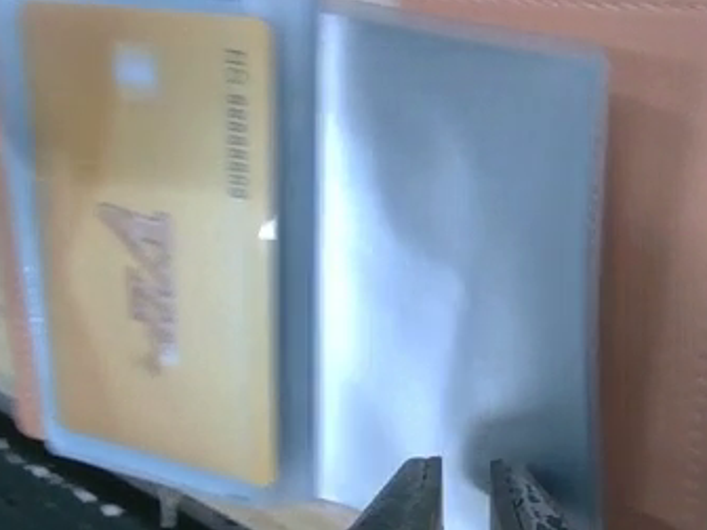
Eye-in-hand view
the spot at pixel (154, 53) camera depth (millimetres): 164
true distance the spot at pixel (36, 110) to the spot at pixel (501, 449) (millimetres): 108
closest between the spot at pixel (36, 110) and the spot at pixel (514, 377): spot at pixel (514, 377)
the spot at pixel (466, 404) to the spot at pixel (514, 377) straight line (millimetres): 11
